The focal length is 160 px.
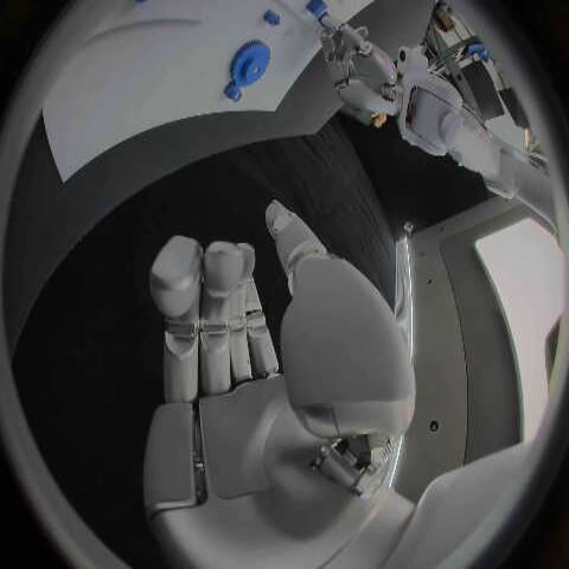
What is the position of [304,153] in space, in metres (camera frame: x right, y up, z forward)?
(0.198, 0.872, 1.150)

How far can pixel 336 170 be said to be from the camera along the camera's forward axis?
1.44 m

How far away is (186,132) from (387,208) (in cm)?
306.1

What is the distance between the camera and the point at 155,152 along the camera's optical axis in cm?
16.0

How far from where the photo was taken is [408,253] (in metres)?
2.19

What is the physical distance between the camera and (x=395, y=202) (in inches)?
87.55

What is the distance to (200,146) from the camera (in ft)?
0.77

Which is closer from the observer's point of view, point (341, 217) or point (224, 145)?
point (224, 145)

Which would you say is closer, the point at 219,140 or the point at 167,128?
the point at 167,128

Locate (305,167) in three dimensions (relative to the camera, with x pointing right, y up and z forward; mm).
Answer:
(198, 741, 1129)

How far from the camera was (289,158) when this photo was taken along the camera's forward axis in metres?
1.03

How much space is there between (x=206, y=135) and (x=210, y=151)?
0.05 metres

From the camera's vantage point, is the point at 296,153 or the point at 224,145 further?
the point at 296,153

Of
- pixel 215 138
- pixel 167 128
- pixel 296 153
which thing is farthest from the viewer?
pixel 296 153

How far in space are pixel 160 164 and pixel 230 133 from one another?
153 mm

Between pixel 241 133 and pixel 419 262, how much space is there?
2.81 m

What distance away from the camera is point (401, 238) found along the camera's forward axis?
8.114 feet

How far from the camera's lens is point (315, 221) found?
110.7 cm

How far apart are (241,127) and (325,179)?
4.009 ft

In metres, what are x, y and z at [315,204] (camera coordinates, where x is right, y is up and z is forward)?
(0.271, 0.486, 1.136)

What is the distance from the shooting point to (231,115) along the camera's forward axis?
8.68 inches

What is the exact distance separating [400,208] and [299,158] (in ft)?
7.56

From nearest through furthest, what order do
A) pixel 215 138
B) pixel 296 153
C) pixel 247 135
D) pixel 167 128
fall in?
pixel 167 128, pixel 215 138, pixel 247 135, pixel 296 153
